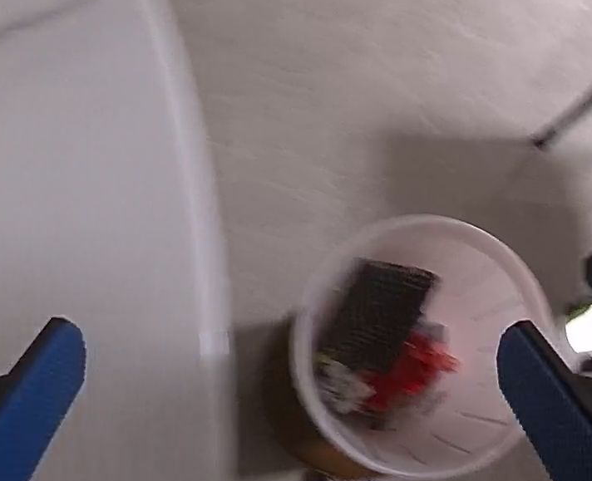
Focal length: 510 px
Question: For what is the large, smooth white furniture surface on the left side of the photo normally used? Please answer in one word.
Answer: Support

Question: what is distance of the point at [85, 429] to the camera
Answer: ~0.191 metres.

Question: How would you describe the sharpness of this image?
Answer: Blurry, with visible motion blur.

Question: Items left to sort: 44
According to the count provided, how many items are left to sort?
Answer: There are 44 items left to sort.

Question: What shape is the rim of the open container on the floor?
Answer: The rim of the container is round.

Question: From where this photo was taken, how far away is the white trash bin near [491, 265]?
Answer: ~0.513 metres.

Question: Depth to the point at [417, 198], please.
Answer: ~1.074 metres.

